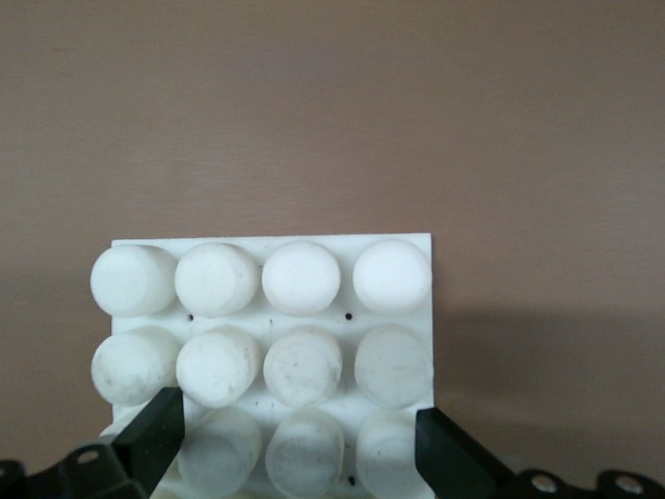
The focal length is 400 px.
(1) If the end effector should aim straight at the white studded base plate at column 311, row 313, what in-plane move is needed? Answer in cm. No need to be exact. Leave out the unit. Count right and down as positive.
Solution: [0, -4]
